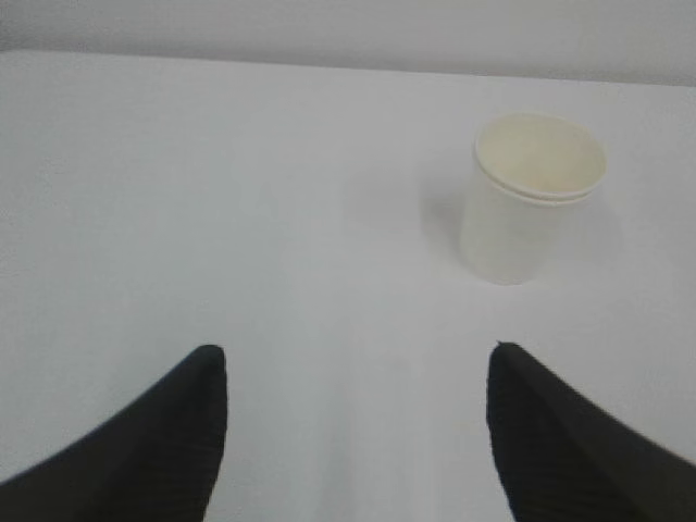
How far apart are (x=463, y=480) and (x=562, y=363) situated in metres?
0.094

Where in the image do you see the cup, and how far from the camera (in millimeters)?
[530,208], 282 millimeters

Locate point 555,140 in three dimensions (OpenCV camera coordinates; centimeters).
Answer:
(12.3, -6.1, 31.9)

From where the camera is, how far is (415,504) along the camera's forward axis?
0.819ft

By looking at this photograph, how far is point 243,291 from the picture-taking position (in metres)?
0.327

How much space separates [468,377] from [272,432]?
0.360 feet

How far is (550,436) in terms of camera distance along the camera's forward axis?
0.291 feet

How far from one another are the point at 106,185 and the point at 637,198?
39.1cm

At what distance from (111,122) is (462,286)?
0.306 meters

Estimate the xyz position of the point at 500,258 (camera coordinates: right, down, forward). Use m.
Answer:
(0.092, 0.009, 0.322)

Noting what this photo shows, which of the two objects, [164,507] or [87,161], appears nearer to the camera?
[164,507]

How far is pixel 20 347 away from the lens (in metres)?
0.293

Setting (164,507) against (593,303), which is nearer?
(164,507)

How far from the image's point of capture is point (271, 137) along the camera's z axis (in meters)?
0.433

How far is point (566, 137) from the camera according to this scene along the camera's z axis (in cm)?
31.5

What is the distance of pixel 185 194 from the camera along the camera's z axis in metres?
0.383

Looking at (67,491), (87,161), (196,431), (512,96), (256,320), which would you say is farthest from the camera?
(512,96)

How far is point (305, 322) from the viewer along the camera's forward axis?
315 millimetres
